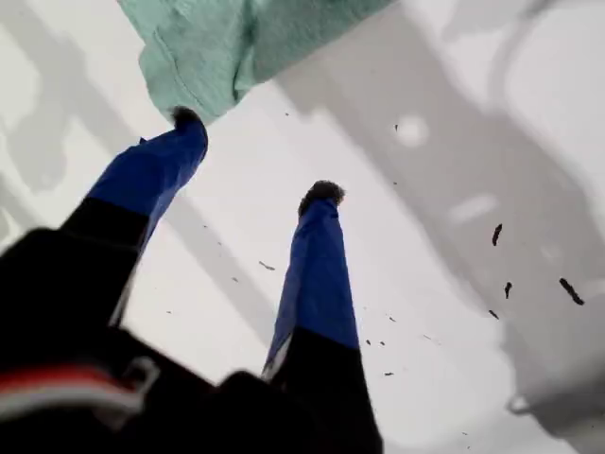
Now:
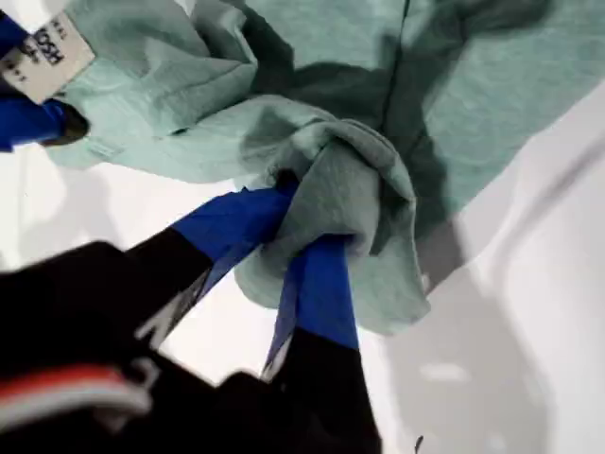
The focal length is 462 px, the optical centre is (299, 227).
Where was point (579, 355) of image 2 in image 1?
out of view
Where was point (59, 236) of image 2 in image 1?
[48, 109]
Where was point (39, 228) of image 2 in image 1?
[24, 105]
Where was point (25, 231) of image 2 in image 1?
[12, 114]
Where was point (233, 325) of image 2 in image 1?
[275, 162]
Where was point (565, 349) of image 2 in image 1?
out of view
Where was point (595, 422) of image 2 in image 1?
out of view
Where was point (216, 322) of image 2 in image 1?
[254, 163]
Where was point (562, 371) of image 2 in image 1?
out of view
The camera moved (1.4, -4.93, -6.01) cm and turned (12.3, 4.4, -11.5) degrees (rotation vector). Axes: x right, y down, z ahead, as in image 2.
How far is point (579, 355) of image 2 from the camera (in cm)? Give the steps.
Match in image 1: out of view, so can't triangulate
Depth ≈ 20.9 cm
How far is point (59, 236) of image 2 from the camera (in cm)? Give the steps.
Match in image 1: (48, 109)
Lens distortion: small
With the camera's turn undone = (48, 109) rotated by (-12.3, -4.4, 11.5) degrees = (31, 157)
Disparity in y = 157 - 236 = -79 px
Pixels from centre = 157 - 227 = -70 px
Depth = (focal length * move down - pixels from centre * move ahead) / disparity = (462 * (-4.93) - (-70) * (-6.01)) / (-79) = (-2277.66 - 420.7) / (-79) = -2698.36 / (-79) = 34.2 cm
